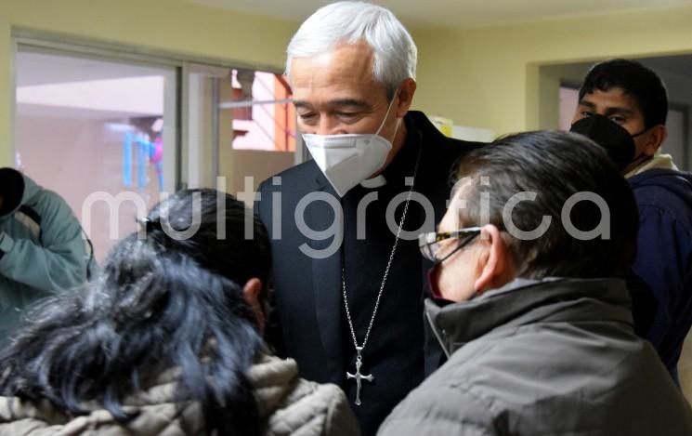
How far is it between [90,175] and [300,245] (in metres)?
3.59

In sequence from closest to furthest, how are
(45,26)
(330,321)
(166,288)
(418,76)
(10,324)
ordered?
(166,288) < (330,321) < (10,324) < (45,26) < (418,76)

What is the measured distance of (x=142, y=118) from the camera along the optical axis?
206 inches

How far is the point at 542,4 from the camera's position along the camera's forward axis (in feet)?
17.9

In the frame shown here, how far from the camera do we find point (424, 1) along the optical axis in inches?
213

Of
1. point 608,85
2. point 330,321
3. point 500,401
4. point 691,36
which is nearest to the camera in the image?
point 500,401

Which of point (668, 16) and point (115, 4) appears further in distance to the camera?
point (668, 16)

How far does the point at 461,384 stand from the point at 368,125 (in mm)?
831

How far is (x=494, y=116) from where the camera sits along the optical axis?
6.29m

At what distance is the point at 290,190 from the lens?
1.82 m

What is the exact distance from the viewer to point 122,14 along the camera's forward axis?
468 cm

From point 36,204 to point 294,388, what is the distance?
246 centimetres

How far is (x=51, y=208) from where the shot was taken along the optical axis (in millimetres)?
3248

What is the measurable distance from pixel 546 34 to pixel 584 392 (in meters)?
5.47

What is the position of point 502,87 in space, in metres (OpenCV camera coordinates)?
(1.19, -0.99, 6.24)

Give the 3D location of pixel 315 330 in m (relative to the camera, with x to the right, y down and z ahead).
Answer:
(-0.06, 0.23, 1.69)

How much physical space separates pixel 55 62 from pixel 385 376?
11.8 feet

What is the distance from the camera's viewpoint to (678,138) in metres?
7.54

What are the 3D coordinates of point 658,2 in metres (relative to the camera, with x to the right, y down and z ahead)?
(2.06, -1.42, 5.39)

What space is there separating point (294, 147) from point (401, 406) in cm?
530

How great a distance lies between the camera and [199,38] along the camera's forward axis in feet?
16.8

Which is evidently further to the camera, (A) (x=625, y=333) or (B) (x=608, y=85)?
(B) (x=608, y=85)
